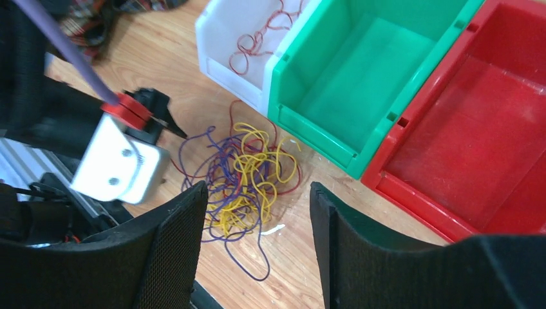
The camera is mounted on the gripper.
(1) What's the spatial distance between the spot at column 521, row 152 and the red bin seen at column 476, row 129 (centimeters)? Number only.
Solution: 4.0
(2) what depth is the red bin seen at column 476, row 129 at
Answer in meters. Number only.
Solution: 0.266
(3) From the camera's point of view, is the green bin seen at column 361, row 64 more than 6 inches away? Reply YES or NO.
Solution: YES.
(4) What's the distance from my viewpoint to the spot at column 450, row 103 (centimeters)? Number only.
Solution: 27.6
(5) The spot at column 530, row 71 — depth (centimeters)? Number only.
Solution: 24.6
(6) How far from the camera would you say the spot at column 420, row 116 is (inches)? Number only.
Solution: 9.5
